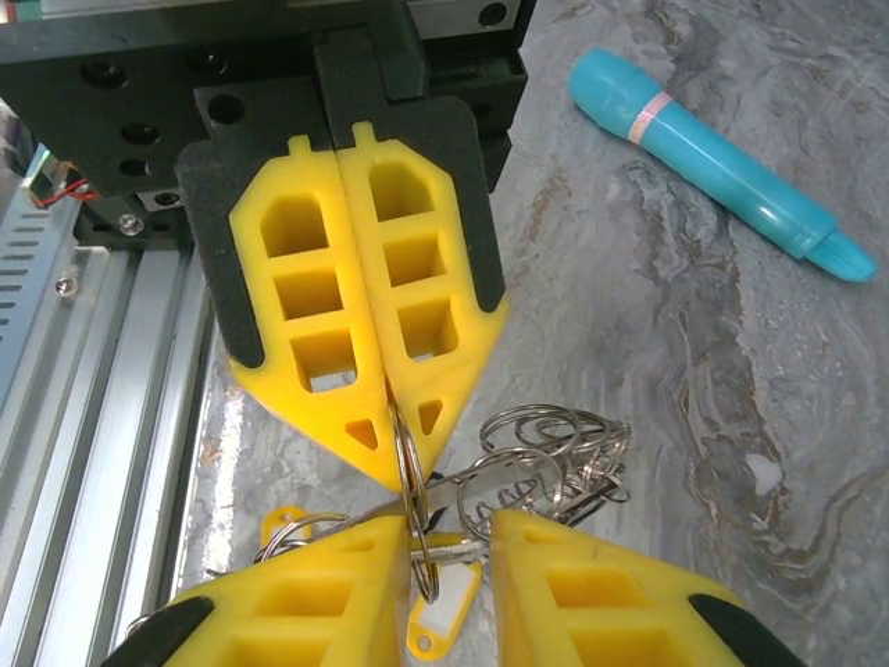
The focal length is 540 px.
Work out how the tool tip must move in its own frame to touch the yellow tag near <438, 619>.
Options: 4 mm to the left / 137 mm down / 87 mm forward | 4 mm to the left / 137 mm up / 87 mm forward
4 mm to the left / 137 mm down / 87 mm forward
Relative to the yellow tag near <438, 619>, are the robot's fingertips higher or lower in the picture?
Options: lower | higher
higher
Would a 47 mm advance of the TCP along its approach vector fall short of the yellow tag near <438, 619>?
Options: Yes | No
Yes
